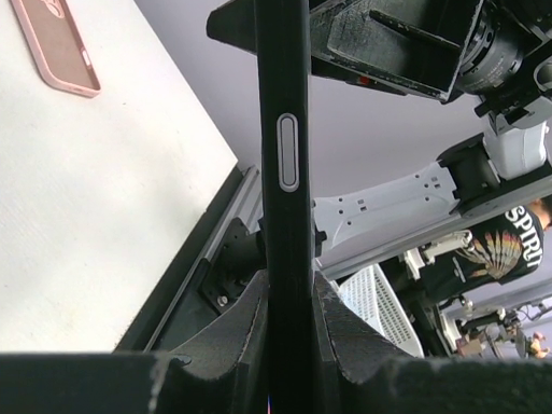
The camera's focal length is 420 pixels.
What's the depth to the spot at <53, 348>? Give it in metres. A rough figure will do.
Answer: 0.34
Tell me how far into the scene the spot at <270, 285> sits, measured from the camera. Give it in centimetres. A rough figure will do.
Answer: 11
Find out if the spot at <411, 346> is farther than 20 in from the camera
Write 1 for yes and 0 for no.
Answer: 1
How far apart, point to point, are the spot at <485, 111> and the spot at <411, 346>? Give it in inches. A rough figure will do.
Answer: 33
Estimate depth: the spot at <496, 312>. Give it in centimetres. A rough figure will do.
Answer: 243
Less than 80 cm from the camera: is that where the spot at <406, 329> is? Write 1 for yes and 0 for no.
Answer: 0
